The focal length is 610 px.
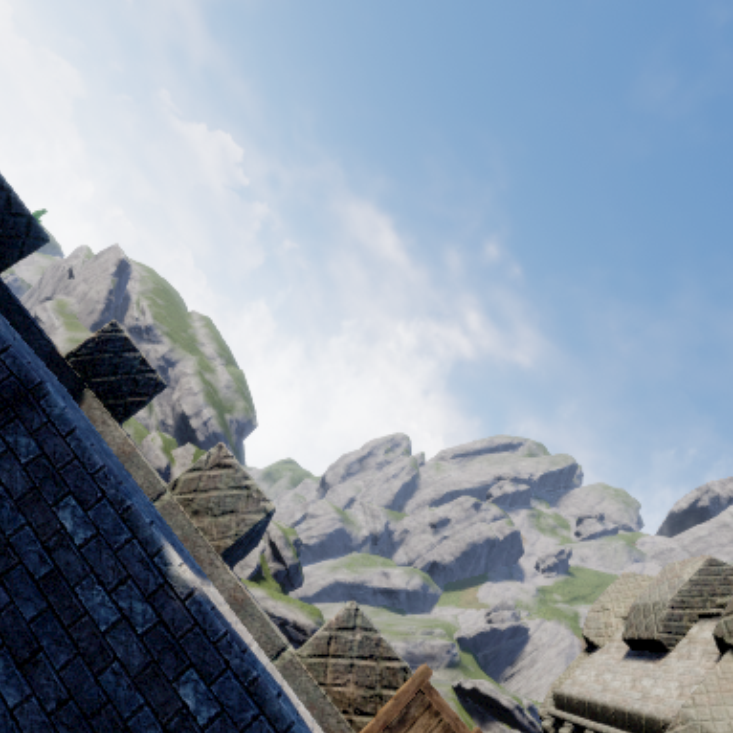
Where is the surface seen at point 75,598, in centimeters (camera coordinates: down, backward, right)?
(170, -429, -214)

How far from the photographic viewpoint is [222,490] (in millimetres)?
8920

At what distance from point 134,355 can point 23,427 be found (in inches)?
190

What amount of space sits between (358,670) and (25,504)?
5.29 metres

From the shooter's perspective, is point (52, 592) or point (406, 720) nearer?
point (52, 592)

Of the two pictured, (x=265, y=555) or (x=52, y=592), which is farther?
(x=265, y=555)

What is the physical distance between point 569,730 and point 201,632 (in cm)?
978

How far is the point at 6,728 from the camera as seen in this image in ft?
12.9

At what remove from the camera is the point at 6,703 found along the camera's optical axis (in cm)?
399

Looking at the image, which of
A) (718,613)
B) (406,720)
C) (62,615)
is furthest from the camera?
(718,613)

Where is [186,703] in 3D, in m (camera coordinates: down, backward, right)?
(2.31, -4.09, -1.25)

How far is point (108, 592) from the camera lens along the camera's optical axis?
4.32 meters

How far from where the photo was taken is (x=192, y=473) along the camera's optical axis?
354 inches

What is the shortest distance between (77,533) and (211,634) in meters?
1.28

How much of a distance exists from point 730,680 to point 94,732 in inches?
325

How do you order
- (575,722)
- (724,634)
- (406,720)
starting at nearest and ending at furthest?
(406,720) < (724,634) < (575,722)

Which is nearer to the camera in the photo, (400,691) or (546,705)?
(400,691)

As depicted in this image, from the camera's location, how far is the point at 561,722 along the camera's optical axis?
1207cm

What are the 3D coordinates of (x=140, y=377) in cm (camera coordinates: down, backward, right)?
(19, -945, -364)

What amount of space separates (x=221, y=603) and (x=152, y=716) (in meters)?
0.96

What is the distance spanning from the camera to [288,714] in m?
4.13

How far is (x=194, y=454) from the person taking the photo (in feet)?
205

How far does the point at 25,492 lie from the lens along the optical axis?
4.56 metres
